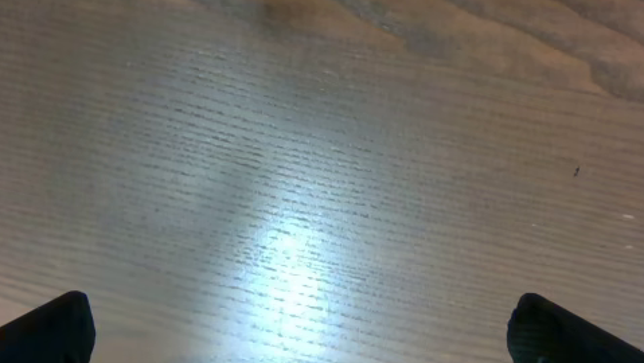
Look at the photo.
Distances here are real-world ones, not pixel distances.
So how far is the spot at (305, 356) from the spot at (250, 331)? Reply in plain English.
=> Around 1.4 in.
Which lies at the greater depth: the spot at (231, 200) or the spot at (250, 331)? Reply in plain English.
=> Looks like the spot at (250, 331).
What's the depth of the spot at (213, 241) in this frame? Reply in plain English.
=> Roughly 8.7 in from the viewpoint.
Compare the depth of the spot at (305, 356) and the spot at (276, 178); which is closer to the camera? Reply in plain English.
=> Looks like the spot at (276, 178).
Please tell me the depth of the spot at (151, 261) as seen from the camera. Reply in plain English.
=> I'd say 8.9 in.
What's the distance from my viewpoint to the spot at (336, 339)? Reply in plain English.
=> The spot at (336, 339) sits about 9.9 in away.
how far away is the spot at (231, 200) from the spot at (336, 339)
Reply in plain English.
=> ~4.0 in
